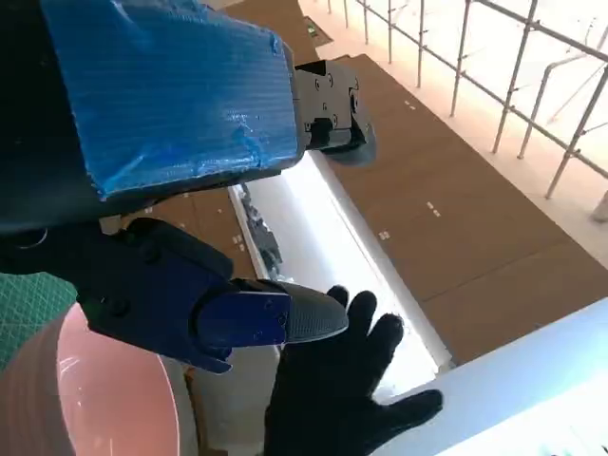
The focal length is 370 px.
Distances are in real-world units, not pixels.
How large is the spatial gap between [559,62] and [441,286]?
6.127ft

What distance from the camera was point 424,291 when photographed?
6.314ft

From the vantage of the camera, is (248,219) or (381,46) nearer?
(248,219)

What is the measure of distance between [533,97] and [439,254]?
5.532ft

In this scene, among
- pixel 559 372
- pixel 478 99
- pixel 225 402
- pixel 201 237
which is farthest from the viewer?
pixel 478 99

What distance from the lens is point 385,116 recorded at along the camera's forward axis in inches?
107.65

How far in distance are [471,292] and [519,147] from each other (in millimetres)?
1556

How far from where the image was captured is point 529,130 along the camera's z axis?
277.2 centimetres

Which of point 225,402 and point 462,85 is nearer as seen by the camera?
point 225,402

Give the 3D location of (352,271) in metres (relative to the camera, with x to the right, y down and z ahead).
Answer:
(0.298, 0.244, 2.223)

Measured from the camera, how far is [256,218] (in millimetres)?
2496

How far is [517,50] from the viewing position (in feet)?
9.15

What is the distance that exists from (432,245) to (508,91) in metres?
1.71

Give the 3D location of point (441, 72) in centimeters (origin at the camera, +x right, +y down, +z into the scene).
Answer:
(128.1, -146.0, 342.6)

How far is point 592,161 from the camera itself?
2.49 m

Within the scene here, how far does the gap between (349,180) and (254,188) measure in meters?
0.77

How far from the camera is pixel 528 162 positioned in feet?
8.91

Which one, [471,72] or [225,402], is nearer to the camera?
[225,402]

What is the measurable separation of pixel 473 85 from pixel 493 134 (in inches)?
21.91

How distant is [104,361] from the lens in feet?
1.03

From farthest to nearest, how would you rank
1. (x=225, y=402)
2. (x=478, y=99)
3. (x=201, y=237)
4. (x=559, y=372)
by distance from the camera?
(x=478, y=99) → (x=201, y=237) → (x=225, y=402) → (x=559, y=372)

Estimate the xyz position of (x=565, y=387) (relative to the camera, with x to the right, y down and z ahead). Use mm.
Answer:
(633, 378, 888)

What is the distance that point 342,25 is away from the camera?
13.941 feet
